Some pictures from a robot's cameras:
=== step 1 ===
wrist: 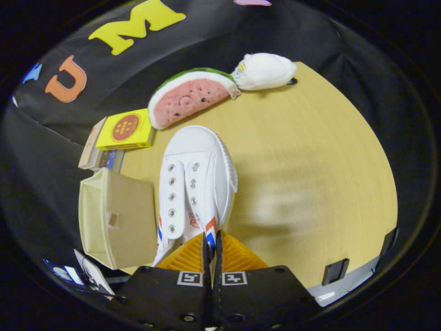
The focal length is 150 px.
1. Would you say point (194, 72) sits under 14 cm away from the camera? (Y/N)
N
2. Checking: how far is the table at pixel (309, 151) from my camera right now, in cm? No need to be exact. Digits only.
27
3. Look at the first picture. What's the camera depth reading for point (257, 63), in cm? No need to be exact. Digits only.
28
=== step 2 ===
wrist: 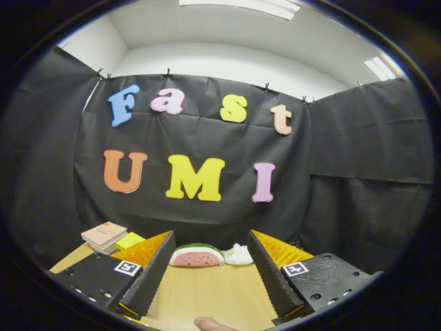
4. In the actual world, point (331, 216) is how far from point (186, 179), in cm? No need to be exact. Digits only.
101
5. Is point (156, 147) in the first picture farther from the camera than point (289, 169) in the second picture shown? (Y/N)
N
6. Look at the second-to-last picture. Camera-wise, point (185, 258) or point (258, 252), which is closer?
point (185, 258)
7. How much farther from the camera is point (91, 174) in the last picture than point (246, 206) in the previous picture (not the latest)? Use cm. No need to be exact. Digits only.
46
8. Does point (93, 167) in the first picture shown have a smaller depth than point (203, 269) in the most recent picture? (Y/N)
Y
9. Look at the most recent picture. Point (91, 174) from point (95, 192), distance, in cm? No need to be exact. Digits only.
14
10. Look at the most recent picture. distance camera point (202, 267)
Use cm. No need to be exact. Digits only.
58
